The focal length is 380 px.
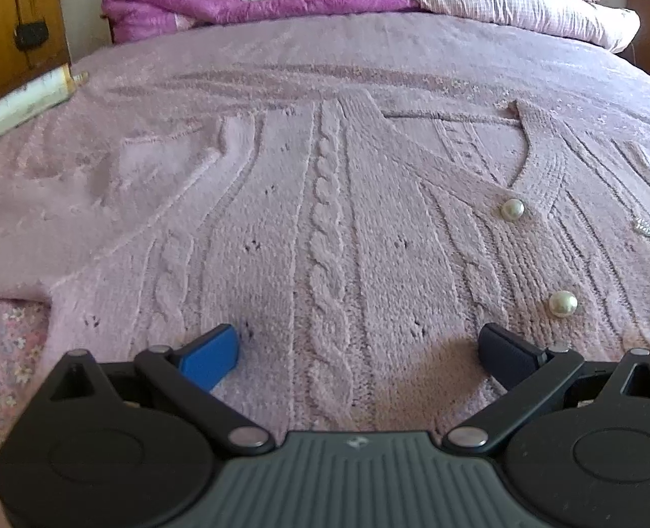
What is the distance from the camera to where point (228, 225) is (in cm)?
19.7

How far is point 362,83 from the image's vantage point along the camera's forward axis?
365mm

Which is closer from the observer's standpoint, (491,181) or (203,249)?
(203,249)

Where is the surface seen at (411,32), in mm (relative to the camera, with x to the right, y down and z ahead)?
(161, -450, 618)

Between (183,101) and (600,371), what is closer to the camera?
(600,371)

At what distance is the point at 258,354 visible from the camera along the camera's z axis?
140mm

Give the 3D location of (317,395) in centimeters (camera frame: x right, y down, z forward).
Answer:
(-0.3, 4.7, 12.7)

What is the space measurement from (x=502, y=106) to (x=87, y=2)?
2504 mm

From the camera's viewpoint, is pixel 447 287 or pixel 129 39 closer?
pixel 447 287

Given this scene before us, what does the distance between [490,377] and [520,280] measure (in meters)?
0.06

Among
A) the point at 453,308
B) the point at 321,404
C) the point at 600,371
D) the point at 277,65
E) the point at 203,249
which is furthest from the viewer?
the point at 277,65

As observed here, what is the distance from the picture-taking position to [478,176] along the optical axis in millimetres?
215

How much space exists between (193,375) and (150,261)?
9.7 centimetres

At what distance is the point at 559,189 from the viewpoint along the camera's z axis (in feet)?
0.69

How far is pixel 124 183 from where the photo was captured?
0.23 meters

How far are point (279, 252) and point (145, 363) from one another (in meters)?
0.10

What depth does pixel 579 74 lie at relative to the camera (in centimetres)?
50.0

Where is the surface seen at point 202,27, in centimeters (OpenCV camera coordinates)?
(-35.7, -64.3, 85.2)

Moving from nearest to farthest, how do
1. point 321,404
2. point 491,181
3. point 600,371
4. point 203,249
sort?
point 600,371
point 321,404
point 203,249
point 491,181

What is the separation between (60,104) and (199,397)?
23.20 inches

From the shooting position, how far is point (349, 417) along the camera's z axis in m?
0.12

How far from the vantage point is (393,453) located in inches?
2.25

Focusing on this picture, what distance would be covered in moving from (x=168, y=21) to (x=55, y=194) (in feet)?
2.92
